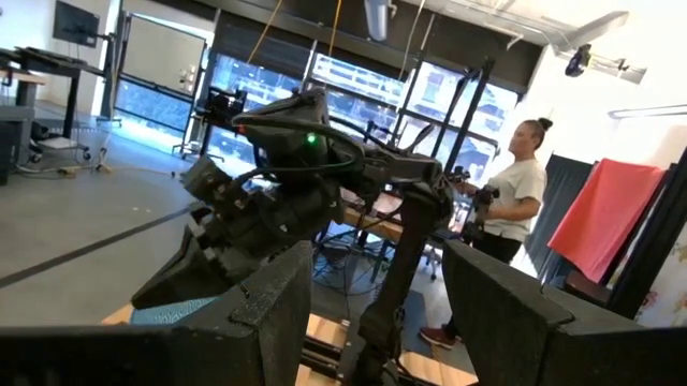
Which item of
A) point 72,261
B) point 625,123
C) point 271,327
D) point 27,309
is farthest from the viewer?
point 625,123

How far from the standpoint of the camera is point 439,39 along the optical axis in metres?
4.595

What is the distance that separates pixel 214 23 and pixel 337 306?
4228 mm

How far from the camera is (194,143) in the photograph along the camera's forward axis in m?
4.904

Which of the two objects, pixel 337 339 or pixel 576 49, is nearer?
pixel 337 339

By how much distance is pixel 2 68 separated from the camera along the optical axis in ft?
8.809

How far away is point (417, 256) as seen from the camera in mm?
630

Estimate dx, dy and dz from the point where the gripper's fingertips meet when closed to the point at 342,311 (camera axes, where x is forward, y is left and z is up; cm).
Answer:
(243.7, 4.1, -82.7)

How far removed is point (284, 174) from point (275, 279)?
0.870 ft

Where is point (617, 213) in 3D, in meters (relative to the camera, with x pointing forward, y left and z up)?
(3.062, -2.412, -0.156)

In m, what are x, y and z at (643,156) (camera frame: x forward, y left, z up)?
(3.394, -2.931, 0.400)

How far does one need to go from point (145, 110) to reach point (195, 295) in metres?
5.434

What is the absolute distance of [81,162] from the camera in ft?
11.586

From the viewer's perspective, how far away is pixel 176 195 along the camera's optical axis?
3681 mm

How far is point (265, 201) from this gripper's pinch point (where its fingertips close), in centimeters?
24.0

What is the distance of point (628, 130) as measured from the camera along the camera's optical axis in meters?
3.710

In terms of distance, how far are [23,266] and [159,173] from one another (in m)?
2.383

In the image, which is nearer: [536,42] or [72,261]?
[72,261]

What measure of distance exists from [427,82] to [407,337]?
11.193 feet

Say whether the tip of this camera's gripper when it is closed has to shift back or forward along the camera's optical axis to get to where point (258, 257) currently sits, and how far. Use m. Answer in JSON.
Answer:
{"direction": "forward", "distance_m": 0.230}

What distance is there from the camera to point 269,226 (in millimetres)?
334

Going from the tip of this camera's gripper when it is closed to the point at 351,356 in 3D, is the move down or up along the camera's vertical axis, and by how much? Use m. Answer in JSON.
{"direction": "down", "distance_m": 0.322}

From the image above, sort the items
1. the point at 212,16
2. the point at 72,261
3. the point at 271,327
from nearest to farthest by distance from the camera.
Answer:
1. the point at 271,327
2. the point at 72,261
3. the point at 212,16

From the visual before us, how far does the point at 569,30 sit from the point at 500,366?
16.322 ft

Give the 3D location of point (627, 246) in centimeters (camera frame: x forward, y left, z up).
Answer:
(292.4, -238.7, -42.4)

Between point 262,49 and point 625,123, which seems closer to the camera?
point 625,123

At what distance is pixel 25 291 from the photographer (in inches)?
68.33
